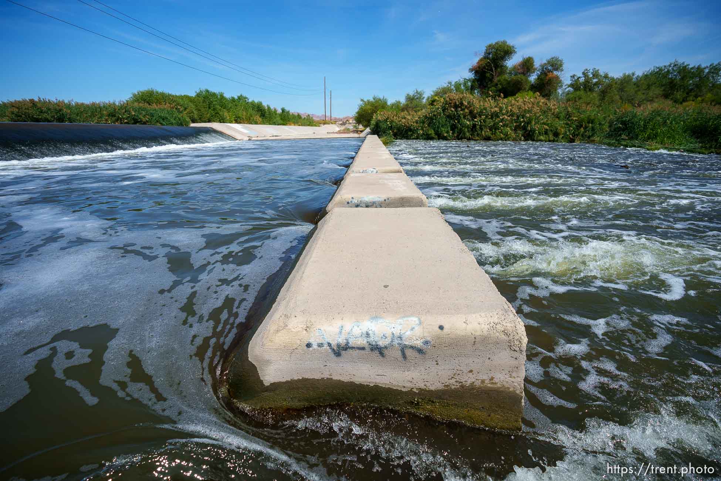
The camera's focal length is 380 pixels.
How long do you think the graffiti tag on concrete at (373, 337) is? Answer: approx. 0.43 m
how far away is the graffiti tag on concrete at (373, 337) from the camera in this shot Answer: approx. 1.32 m
